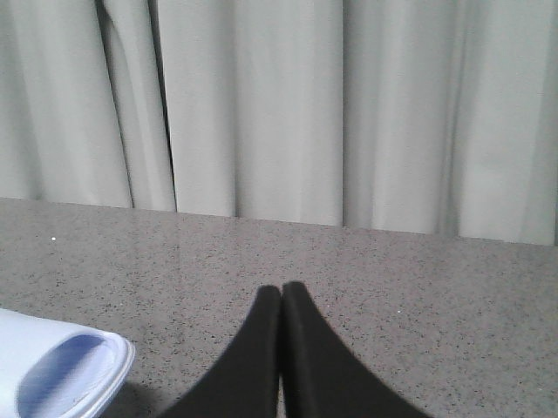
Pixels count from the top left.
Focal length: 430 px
How far back from the lens is the surface at column 486, row 107? In centimetres, please. Number only.
56.2
Depth to the surface at column 211, row 398, please. In centimetres, please. Number only.
6.6
Need to know how much deeper the surface at column 336, row 225 is than the surface at column 448, row 58. In centimetres, please. Number only.
8.5
Tell me if the surface at column 333, row 172 is beyond 90 cm from the camera. Yes or no?
no
